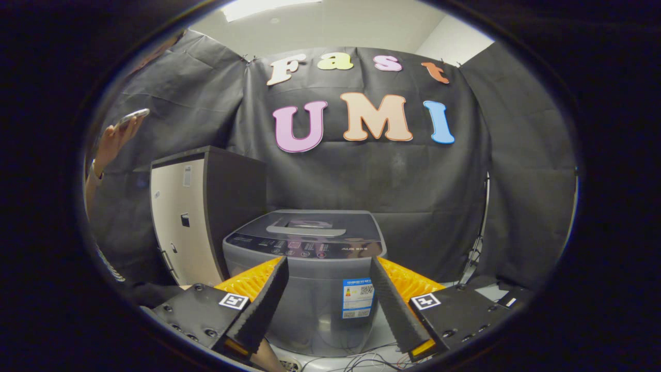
(1) Give me the depth of the spot at pixel (378, 70).
Solution: 685 millimeters
(2) Camera distance of the spot at pixel (370, 111)?
Solution: 692 millimeters
(3) Give the depth of the grey top-loading washing machine @ (319, 289) relative to the camera.
Solution: 288 millimeters
